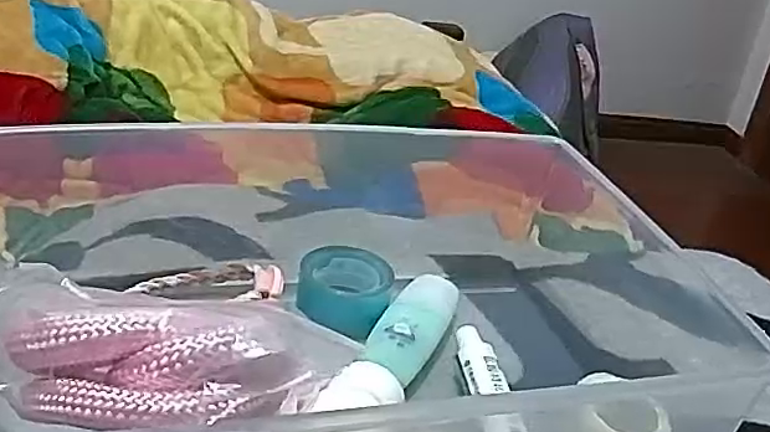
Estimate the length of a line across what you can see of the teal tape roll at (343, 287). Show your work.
Physical size ≈ 3.8 cm
Opposite edges: (300, 267), (386, 307)
Size in pixels = √((386 − 300)² + (307 − 267)²) = 95 px
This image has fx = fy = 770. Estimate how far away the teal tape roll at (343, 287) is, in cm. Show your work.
Depth = focal length × physical size ÷ size in pixels = 770 × 3.8 ÷ 95 = 30.8 cm
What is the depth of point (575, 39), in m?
1.71
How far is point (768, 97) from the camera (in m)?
2.18
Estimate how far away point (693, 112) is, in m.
2.30
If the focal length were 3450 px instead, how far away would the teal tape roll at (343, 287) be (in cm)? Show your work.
Depth = focal length × physical size ÷ size in pixels = 3450 × 3.8 ÷ 95 = 138.0 cm
